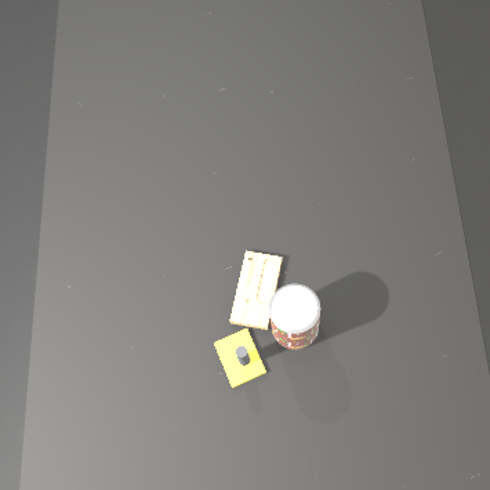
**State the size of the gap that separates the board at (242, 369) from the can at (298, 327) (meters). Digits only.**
0.033

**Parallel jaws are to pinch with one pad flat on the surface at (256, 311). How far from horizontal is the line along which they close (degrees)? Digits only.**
90

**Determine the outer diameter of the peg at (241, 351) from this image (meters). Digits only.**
0.017

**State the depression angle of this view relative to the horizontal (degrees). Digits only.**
68

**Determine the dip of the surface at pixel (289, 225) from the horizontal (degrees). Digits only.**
0

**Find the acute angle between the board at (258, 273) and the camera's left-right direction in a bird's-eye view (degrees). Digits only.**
78

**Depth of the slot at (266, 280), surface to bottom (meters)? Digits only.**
0.004

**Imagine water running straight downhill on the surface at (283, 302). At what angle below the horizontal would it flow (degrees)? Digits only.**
0

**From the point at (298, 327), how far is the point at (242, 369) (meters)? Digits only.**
0.139

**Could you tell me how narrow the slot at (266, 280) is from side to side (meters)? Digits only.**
0.019

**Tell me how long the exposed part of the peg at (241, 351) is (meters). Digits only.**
0.060

